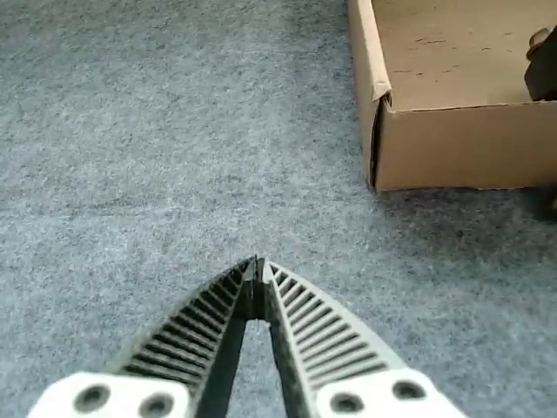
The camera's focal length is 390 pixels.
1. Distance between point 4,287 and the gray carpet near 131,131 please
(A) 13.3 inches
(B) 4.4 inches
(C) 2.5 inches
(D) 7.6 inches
(B) 4.4 inches
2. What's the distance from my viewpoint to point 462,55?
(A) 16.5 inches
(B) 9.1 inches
(B) 9.1 inches
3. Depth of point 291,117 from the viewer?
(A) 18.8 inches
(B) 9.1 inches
(B) 9.1 inches
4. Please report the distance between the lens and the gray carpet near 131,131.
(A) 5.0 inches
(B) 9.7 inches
(B) 9.7 inches
